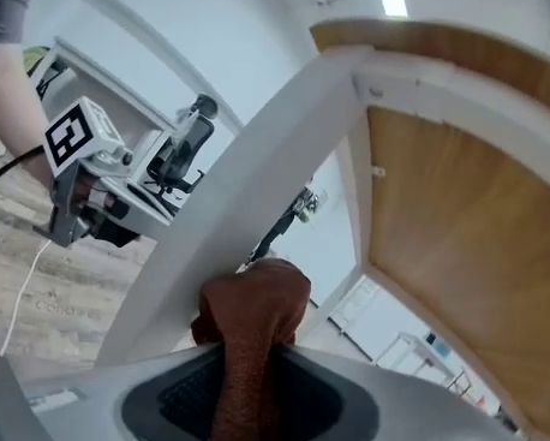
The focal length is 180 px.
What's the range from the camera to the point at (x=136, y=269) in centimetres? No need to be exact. 72 centimetres
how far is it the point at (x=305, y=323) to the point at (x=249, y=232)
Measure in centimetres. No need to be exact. 69 centimetres
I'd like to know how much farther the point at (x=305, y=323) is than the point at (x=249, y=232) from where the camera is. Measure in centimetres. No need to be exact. 53 centimetres
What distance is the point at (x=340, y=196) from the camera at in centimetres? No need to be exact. 480 centimetres
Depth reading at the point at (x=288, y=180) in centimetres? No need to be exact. 14 centimetres
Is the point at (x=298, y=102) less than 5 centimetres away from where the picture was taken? no
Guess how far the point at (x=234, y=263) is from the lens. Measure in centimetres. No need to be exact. 14 centimetres
